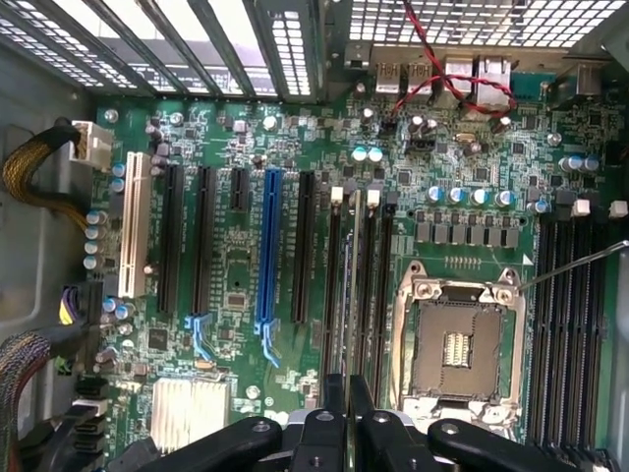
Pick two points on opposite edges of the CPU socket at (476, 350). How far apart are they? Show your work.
Physical size ≈ 7.9 cm
Endpoints: (391, 344), (522, 354)
Size in the image = √((522 − 391)² + (354 − 344)²) = 131 px
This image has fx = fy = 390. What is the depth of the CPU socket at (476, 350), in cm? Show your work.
Depth = focal length × physical size / size in the image = 390 × 7.9 / 131 = 23.5 cm
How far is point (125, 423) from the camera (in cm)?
24.1
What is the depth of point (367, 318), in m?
0.232
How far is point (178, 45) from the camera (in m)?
0.175
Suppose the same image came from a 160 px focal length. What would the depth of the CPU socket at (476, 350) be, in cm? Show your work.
Depth = focal length × physical size / size in the image = 160 × 7.9 / 131 = 9.6 cm
